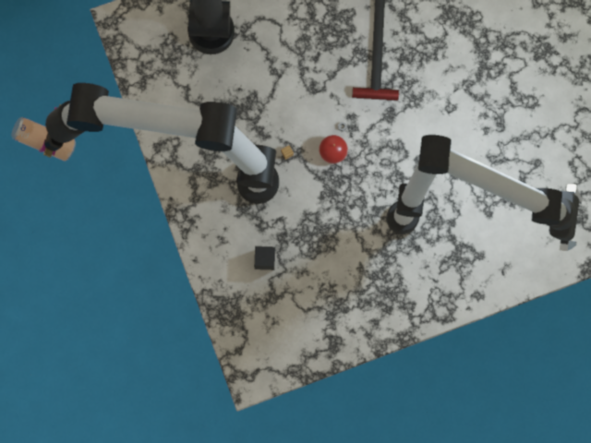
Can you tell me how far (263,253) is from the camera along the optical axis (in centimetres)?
303.9

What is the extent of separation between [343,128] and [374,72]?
0.15 m

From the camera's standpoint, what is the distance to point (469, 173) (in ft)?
8.40

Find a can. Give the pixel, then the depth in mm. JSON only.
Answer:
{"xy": [38, 137], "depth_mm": 2923}

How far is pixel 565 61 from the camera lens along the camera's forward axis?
10.495 feet

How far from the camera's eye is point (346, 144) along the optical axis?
3.10 m

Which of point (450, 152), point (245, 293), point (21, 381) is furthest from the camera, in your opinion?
point (21, 381)

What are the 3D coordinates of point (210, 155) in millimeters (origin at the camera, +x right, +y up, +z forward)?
(-201, 155, 3134)

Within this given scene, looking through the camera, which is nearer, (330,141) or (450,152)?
(450,152)

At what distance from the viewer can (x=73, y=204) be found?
3.76 metres

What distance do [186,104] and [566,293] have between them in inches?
49.67

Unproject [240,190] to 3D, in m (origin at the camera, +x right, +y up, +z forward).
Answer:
(-0.127, 0.072, 3.083)

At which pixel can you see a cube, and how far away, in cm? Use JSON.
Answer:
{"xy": [264, 257], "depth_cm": 303.7}

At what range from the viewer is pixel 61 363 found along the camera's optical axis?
3.67 metres

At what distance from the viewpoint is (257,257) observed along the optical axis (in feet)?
9.96

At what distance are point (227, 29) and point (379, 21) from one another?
0.38 m

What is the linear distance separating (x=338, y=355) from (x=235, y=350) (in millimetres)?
234

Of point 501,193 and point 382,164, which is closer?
point 501,193

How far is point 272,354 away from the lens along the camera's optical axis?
9.969 ft
